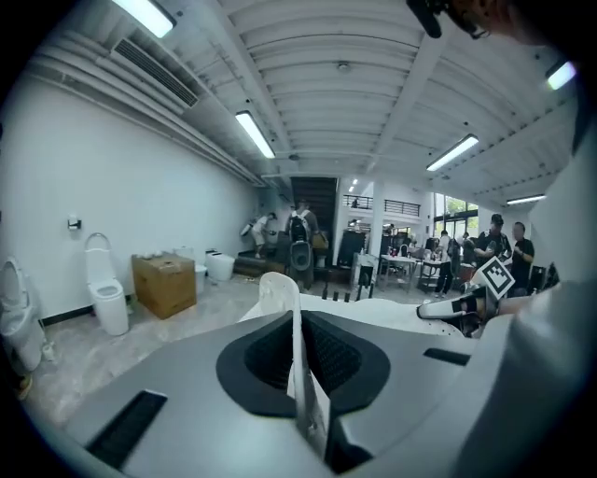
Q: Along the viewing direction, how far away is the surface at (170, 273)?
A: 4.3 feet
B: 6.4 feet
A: A
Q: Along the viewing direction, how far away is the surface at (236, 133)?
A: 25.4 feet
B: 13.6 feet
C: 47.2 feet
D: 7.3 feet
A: D
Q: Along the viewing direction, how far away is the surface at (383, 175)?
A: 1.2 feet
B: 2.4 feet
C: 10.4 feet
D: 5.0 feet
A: C
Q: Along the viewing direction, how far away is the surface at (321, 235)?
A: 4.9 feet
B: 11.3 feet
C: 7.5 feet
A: B
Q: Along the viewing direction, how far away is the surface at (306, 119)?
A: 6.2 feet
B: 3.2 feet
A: A
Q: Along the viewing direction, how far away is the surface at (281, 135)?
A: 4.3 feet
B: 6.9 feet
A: B
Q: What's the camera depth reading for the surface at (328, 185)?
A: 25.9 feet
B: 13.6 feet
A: B
